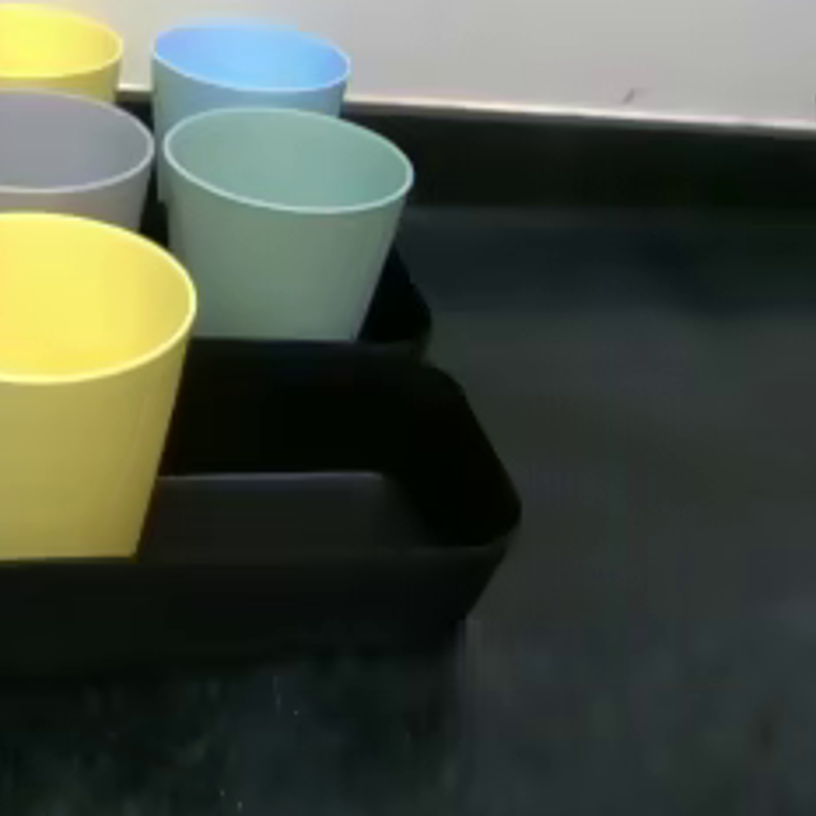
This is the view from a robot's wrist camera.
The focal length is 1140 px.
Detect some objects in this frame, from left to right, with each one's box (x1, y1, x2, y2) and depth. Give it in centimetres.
black plastic tray: [140, 189, 434, 357]; 36.9 cm
blue cup: [151, 21, 350, 140]; 42.2 cm
gray cup: [165, 109, 413, 340]; 31.6 cm

